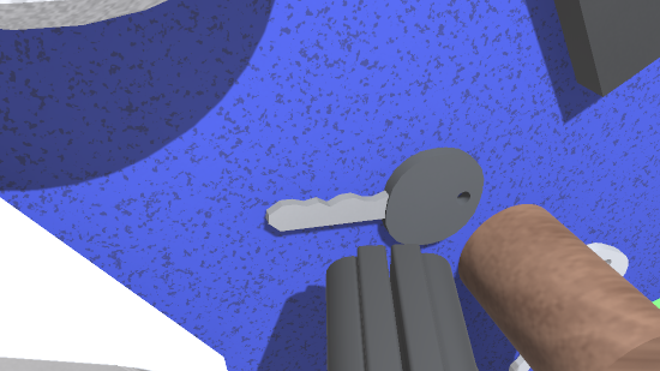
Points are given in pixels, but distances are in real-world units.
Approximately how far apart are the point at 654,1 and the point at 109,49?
4.42 inches

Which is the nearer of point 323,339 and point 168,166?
point 168,166

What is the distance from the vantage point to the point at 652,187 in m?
0.17

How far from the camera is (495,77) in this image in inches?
5.20

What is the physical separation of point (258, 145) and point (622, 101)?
9.7cm

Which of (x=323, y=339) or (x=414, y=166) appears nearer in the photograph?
(x=414, y=166)

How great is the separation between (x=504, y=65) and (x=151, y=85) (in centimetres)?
7.8

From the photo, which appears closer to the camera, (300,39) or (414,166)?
(300,39)

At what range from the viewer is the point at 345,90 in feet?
0.40

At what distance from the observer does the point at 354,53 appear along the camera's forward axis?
0.12m

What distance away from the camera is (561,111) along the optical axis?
0.14 m

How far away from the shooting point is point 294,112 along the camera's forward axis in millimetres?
119

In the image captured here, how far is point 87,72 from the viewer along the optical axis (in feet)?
0.33

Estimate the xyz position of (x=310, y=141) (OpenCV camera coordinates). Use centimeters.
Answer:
(-0.4, -1.0, 12.4)

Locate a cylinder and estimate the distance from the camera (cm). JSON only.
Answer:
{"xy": [573, 311], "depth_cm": 12.9}

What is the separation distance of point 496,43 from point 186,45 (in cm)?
6.7

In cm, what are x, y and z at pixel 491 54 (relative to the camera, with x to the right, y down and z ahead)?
(3.6, -2.9, 12.8)

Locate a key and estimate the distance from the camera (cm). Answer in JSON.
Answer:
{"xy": [403, 201], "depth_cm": 13.8}

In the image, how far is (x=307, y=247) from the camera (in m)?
0.14
